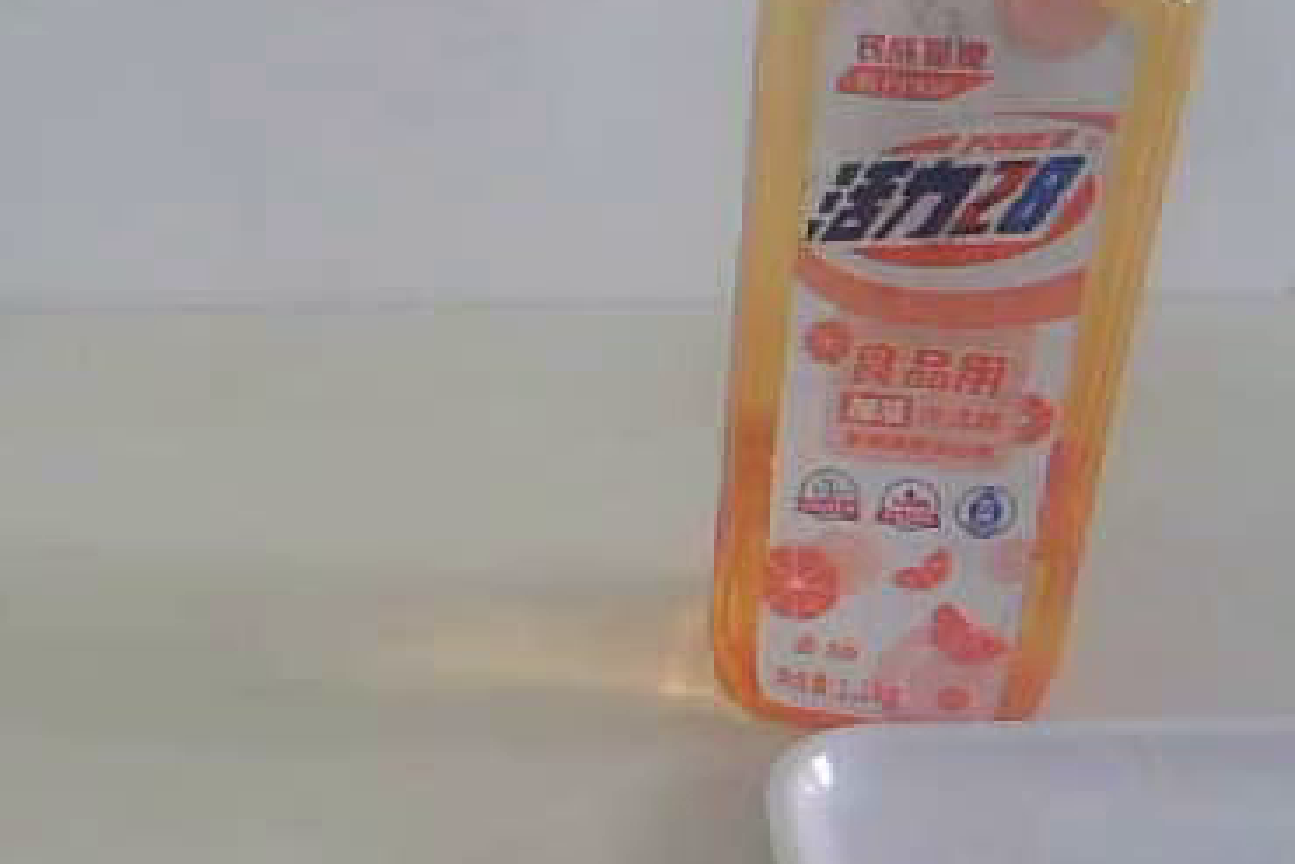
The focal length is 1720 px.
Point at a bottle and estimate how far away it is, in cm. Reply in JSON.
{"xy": [978, 33], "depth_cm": 30.1}
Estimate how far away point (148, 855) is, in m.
0.386
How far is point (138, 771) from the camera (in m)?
0.410
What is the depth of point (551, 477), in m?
0.532
